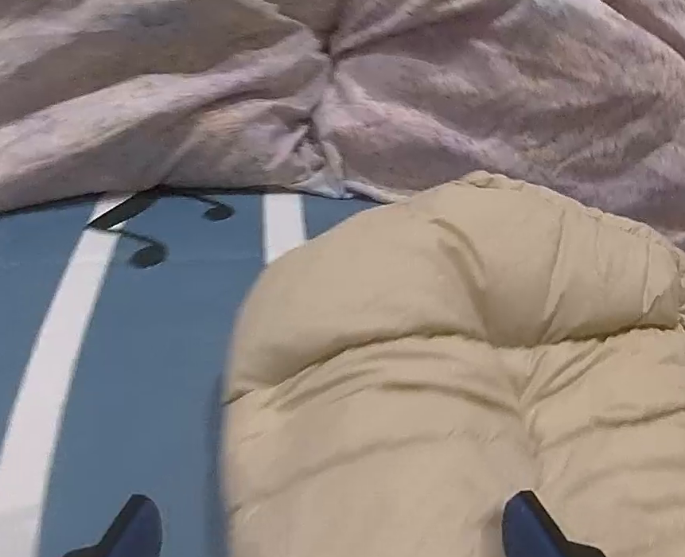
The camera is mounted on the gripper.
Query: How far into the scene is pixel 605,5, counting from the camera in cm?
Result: 33.6 cm
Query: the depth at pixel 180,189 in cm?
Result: 38.0 cm
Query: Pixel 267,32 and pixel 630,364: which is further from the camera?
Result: pixel 267,32
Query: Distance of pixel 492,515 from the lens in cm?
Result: 11.4 cm
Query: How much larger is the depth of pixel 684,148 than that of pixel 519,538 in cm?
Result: 27.1 cm
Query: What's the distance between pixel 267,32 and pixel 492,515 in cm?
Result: 36.4 cm
